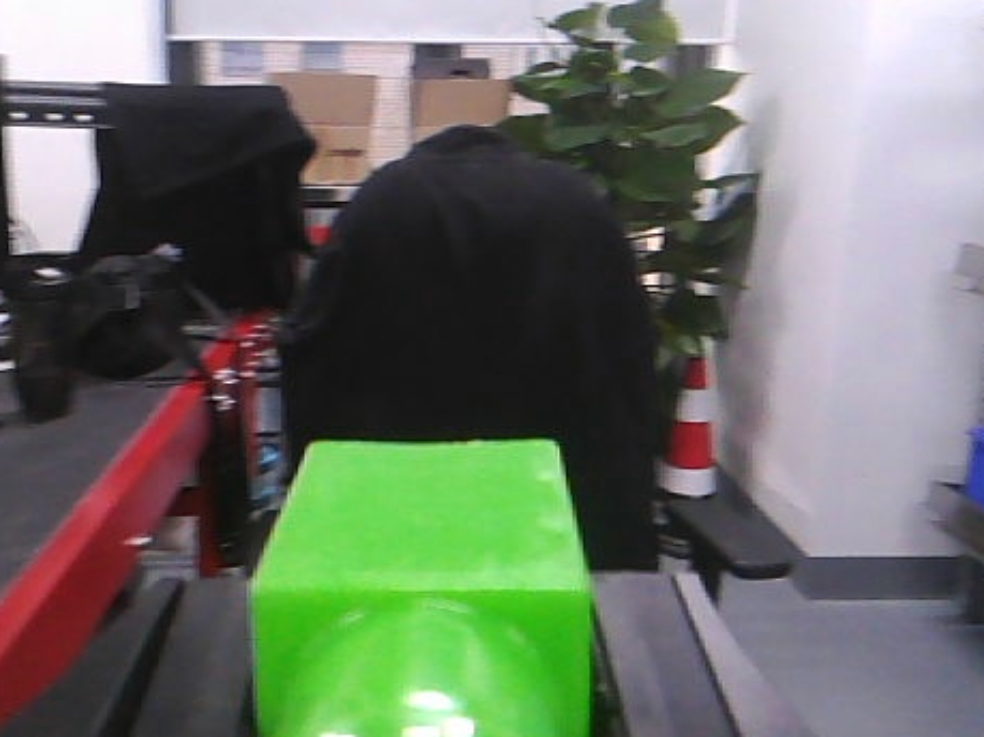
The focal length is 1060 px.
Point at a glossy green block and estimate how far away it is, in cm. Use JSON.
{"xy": [421, 585], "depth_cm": 9.2}
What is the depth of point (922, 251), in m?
2.327
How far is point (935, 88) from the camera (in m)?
2.261
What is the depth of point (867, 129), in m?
2.288
